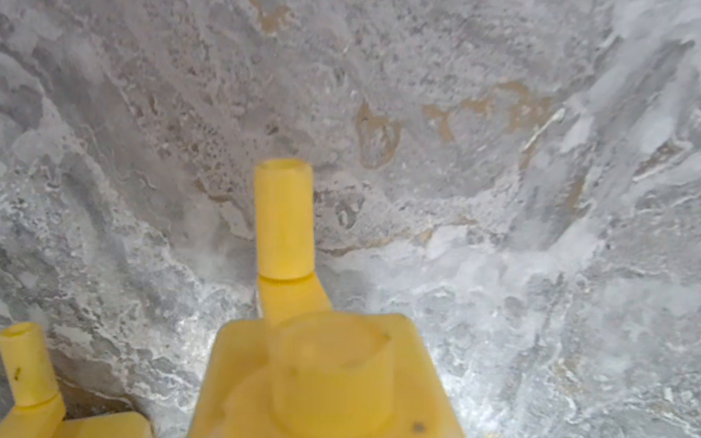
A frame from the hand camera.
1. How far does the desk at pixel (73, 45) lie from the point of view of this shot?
Approximately 142 mm
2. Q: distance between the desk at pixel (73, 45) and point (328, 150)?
Approximately 69 mm
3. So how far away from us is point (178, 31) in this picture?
Approximately 145 mm
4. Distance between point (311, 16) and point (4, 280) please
Approximately 110 mm
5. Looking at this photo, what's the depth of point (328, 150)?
Approximately 157 mm
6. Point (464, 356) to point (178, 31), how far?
Approximately 125 mm
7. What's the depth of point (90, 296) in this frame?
Approximately 156 mm
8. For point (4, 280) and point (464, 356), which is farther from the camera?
Point (464, 356)
